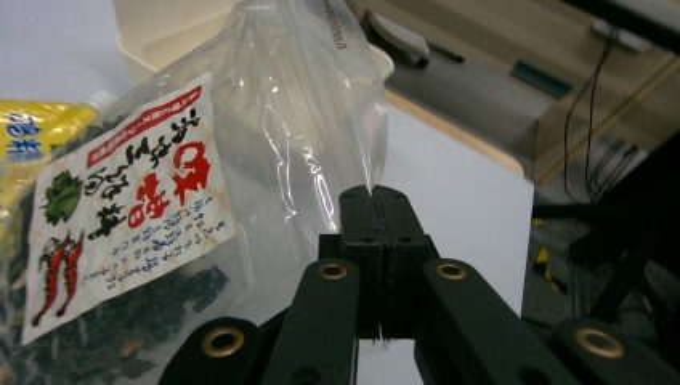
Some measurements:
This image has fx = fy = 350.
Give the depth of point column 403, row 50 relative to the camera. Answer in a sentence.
From the lens, point column 403, row 50 is about 1839 mm away.

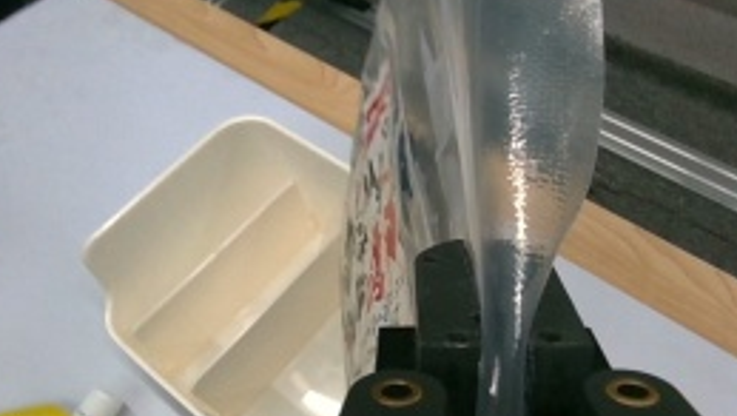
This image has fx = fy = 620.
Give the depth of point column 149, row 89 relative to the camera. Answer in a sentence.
From the lens, point column 149, row 89 is about 533 mm away.

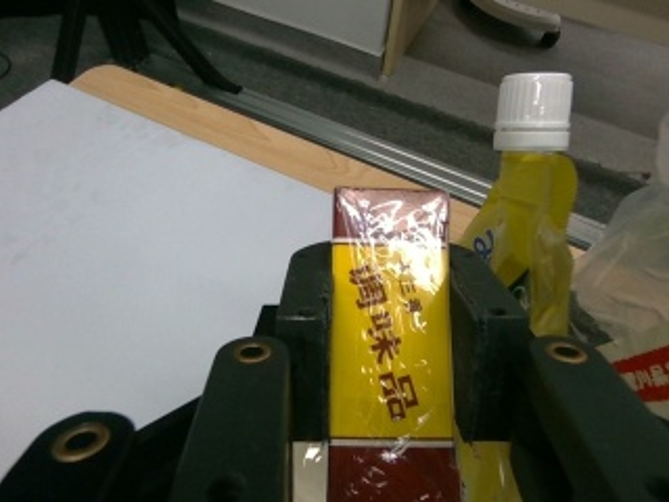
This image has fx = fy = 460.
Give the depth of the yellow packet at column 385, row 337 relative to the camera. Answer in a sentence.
From the lens, the yellow packet at column 385, row 337 is about 91 mm away.

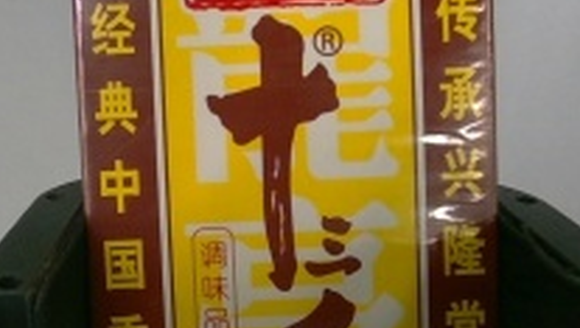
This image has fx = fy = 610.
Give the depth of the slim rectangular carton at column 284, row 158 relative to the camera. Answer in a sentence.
From the lens, the slim rectangular carton at column 284, row 158 is about 76 mm away.

